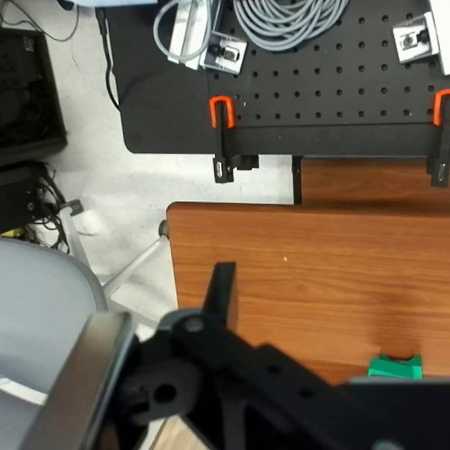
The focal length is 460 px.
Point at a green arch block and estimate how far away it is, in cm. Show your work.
Pixel: (395, 368)
Edge pixels: (369, 365), (421, 367)
Apparent span = sqrt((421 - 369)**2 + (367 - 365)**2) = 52 px
Physical span ~ 7.5 cm
Distance from the camera = focal length * physical span / apparent span = 460 * 7.5 / 52 = 66.3 cm
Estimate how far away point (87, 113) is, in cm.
154.2
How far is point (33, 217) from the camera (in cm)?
167.4
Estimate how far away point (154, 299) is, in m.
1.690
